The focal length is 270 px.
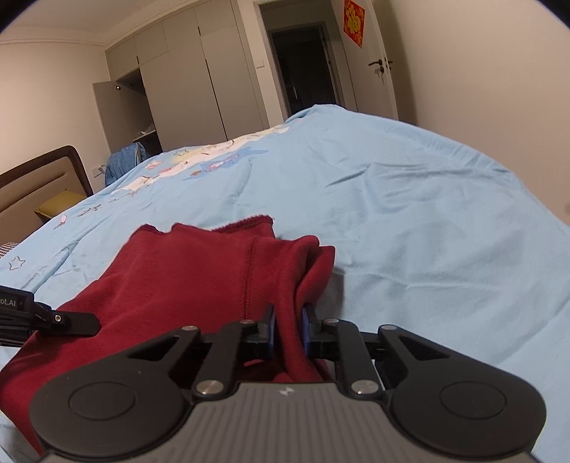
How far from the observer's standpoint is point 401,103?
2194 millimetres

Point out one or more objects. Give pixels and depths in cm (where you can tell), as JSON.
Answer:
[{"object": "headboard", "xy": [39, 182]}, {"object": "dark doorway", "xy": [303, 68], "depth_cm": 353.7}, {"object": "bedspread", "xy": [410, 214], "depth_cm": 24.2}]

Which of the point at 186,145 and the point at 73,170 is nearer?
the point at 73,170

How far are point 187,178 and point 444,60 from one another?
1.91 m

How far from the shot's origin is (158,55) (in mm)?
2143

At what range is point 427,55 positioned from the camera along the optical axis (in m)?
1.43

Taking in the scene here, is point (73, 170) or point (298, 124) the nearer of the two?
point (298, 124)

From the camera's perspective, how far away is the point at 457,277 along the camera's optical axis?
0.514ft

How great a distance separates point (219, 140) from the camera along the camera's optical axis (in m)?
2.68

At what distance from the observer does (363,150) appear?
46.4 cm

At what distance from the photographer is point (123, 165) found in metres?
2.30

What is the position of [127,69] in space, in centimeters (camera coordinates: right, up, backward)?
(-198.0, 218.1, -219.8)

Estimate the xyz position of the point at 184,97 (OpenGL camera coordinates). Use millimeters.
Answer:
(-1168, 1692, -2424)

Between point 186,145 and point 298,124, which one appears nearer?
point 298,124

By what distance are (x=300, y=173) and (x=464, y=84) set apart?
1677 mm

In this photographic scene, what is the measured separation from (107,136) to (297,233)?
3.18 m

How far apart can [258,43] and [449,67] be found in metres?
1.92

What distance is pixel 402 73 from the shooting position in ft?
6.32
